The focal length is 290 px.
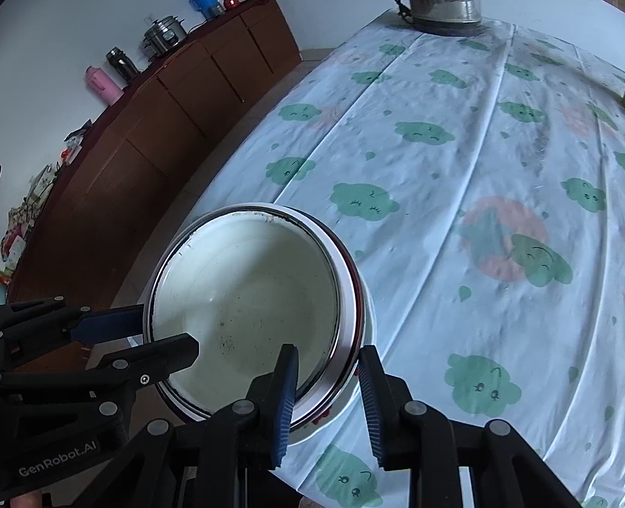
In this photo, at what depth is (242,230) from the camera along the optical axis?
6.23 inches

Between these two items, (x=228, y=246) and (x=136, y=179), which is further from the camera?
(x=136, y=179)

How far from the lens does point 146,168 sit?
1534 millimetres

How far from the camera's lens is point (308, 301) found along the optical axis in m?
0.161

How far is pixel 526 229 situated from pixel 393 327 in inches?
6.21

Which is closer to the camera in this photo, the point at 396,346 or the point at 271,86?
the point at 396,346

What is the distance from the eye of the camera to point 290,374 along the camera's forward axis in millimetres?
97

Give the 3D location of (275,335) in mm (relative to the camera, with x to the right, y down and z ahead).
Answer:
(-23, 48, 164)

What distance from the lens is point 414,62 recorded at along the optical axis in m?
0.374

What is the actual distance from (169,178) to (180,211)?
0.812 ft

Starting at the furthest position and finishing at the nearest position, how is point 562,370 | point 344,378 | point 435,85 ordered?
point 435,85
point 562,370
point 344,378

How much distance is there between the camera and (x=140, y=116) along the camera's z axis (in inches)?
53.17

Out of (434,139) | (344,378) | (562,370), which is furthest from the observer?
(434,139)

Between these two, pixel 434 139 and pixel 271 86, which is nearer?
pixel 434 139

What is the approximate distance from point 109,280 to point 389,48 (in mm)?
1950

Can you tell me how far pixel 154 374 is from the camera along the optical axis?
105 mm

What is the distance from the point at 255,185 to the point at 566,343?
36.9 centimetres

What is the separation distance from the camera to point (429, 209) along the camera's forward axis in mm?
251

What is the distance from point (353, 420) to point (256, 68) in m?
2.350

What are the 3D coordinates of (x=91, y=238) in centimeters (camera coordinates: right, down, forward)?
(-135.8, -12.9, 136.4)

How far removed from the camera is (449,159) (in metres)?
0.268

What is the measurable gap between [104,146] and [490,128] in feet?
5.847

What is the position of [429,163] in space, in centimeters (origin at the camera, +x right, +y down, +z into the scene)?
(12.2, -9.9, 27.4)
